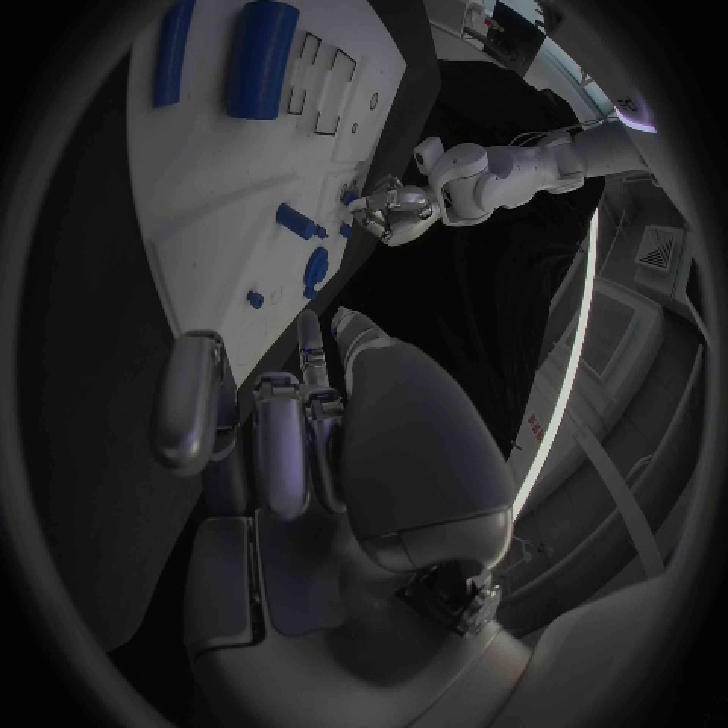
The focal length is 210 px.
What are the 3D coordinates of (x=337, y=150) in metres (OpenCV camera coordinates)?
(-0.026, -0.208, 0.197)

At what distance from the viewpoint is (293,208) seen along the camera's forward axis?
0.180m

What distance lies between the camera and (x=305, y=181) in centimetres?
18.9

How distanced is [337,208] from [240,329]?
8.19 inches

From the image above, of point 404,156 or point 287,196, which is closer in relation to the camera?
point 287,196

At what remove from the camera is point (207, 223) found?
0.101 m

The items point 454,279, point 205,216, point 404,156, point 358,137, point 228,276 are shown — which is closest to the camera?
point 205,216

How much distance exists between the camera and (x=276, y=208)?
15.8cm

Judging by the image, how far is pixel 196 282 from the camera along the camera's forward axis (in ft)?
0.377

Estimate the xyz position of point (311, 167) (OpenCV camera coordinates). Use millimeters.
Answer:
(-52, -175, 184)

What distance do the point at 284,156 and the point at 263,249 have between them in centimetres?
7.3

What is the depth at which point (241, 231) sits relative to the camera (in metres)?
0.134

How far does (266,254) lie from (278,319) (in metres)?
0.137

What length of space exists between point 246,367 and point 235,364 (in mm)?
36

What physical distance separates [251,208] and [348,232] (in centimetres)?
25.9

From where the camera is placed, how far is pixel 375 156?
32.1cm

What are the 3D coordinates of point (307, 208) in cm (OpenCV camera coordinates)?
(-6.4, -15.6, 22.3)

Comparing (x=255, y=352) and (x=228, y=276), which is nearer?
(x=228, y=276)

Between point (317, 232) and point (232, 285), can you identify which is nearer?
point (232, 285)

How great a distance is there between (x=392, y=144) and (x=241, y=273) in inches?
16.69

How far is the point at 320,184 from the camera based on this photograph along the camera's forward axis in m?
0.219

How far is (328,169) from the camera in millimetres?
212

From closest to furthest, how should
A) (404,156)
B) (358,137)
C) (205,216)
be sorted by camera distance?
(205,216)
(358,137)
(404,156)
